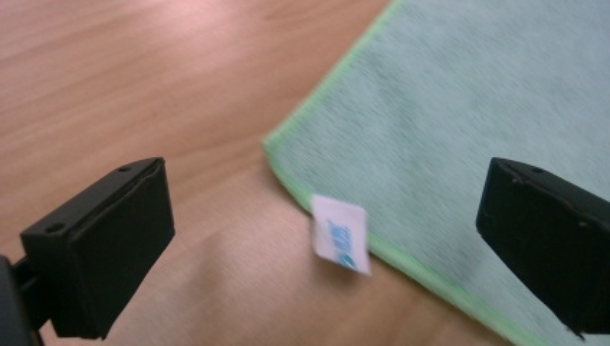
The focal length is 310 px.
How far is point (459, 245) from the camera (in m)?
0.126
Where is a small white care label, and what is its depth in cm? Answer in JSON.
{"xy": [340, 218], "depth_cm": 12.2}
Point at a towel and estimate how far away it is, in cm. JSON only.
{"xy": [469, 82], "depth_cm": 16.5}
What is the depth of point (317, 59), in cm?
16.9
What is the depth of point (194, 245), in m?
0.122
